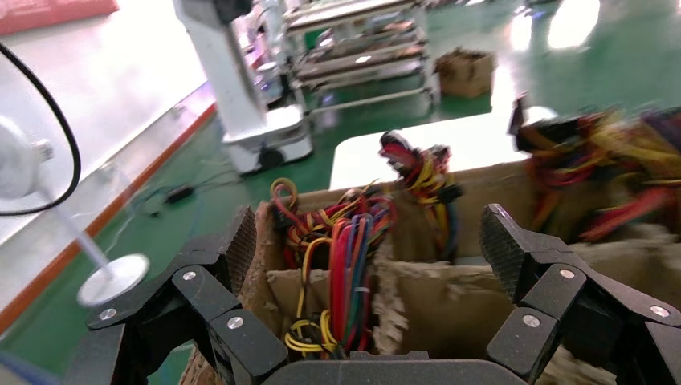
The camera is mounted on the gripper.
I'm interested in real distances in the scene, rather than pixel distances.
point-to-point distance the spot at pixel (254,147)–the spot at pixel (178,245) - 2.8 feet
the spot at pixel (147,261)-to-spot at pixel (254,147) depth gap - 1.6 feet
the spot at pixel (156,151) or the spot at pixel (9,324) farther away - the spot at pixel (156,151)
estimated depth of the spot at pixel (30,17) - 7.4 feet
the spot at pixel (178,245) camera depth - 7.1 feet
the spot at pixel (58,242) distance from lens - 7.5 feet
distance the spot at pixel (147,261) to the spot at pixel (9,324) - 2.6 feet
